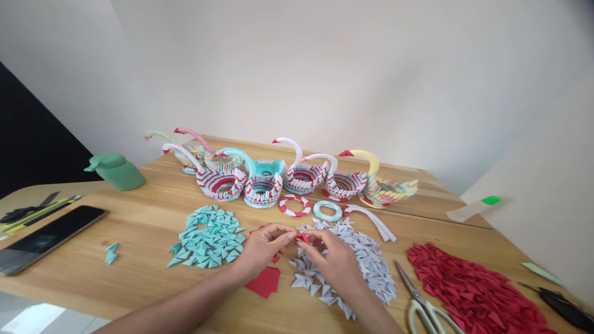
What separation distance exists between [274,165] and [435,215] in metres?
0.581

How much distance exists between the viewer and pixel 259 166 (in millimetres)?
545

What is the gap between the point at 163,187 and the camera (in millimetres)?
446

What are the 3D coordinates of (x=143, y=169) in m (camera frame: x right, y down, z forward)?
(-0.568, 0.010, 0.507)

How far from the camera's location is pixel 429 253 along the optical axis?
1.387 feet

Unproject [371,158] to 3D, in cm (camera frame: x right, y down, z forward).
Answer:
(20.8, -3.1, 47.8)

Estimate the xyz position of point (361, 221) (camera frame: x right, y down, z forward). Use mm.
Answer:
(184, 210, 475)

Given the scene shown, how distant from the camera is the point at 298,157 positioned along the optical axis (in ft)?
1.472

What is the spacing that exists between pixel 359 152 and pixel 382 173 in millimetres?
400

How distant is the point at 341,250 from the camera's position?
0.836ft

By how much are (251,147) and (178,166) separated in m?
0.346

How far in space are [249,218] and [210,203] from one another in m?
0.138

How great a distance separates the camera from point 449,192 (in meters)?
0.735

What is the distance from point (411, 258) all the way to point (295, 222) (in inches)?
11.23

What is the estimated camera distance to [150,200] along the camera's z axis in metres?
0.392

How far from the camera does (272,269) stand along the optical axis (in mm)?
312

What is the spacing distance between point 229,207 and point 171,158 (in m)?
0.424

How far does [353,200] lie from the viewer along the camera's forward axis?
1.815ft
